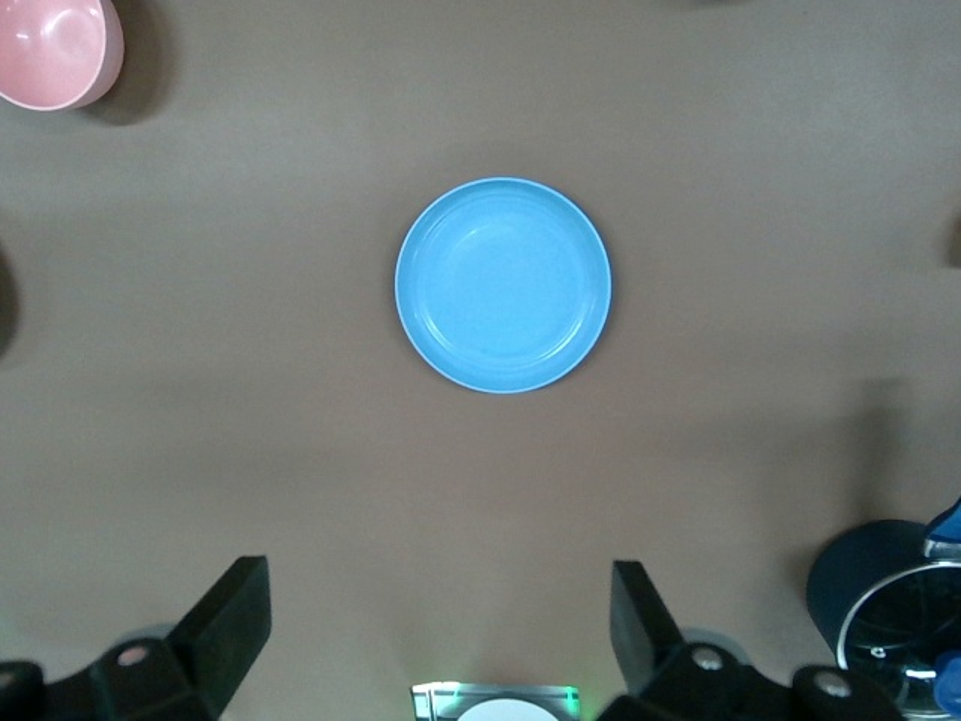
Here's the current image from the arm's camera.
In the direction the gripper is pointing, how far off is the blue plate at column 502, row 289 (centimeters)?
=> 40.2 cm
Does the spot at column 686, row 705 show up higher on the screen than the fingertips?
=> no
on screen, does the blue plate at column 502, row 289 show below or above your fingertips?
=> above
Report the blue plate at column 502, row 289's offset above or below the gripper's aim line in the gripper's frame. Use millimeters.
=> 84 mm up
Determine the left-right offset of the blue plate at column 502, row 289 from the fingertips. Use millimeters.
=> 32 mm to the right
